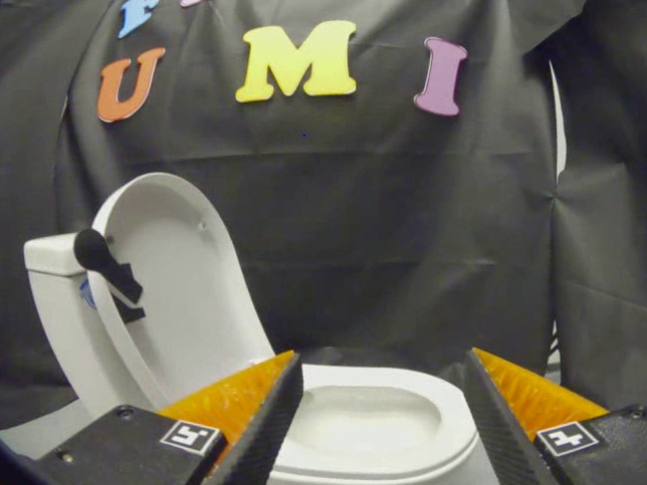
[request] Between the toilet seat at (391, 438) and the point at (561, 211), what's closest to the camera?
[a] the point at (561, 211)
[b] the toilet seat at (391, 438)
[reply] [b]
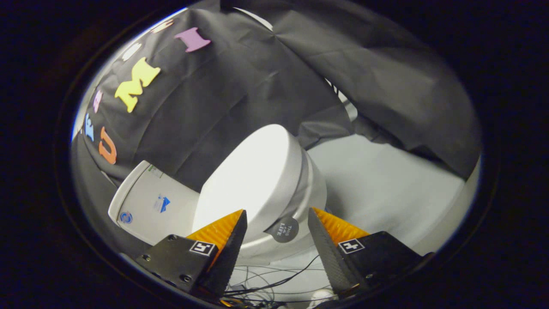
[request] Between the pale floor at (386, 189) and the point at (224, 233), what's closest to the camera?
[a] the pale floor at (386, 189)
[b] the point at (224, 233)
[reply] [b]
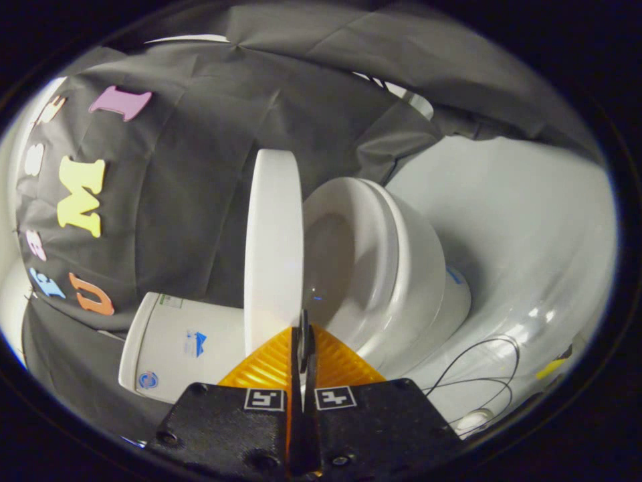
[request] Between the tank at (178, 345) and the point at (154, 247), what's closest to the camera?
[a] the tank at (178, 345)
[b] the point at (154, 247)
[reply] [a]
